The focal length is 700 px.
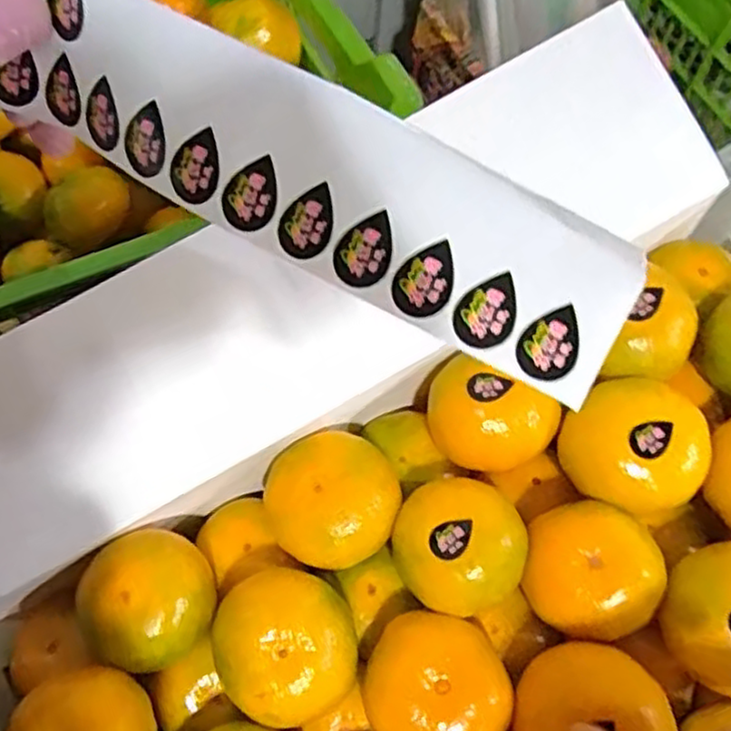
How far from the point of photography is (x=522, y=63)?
0.382m

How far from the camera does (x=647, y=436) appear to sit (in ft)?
1.134

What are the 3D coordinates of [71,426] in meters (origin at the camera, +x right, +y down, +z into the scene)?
(-0.149, 0.031, 0.345)

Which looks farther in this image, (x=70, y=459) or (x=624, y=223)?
(x=624, y=223)

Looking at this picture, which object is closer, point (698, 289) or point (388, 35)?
point (698, 289)

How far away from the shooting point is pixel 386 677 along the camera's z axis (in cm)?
32.3

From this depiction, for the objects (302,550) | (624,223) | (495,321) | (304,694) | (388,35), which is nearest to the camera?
(495,321)

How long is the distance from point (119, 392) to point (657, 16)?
59.1 centimetres

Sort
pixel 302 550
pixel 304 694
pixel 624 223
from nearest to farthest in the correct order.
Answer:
pixel 304 694
pixel 302 550
pixel 624 223

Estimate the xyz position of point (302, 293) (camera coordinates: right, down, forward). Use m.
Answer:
(-0.033, -0.037, 0.363)

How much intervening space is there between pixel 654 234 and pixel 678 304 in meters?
0.051

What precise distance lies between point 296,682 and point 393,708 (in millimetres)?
46

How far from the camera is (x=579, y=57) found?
0.379 meters

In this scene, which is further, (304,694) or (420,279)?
(304,694)

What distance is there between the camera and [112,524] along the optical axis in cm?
34.0

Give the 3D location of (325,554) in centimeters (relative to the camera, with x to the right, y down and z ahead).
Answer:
(-2.1, 9.6, 35.2)

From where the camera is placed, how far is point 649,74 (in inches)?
14.99

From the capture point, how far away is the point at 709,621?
32.0cm

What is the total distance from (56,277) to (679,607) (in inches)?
14.51

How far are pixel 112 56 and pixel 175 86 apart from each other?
22mm

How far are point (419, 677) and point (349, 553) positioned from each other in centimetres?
6.7

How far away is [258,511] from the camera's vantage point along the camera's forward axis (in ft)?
1.266

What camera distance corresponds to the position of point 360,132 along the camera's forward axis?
0.695 ft
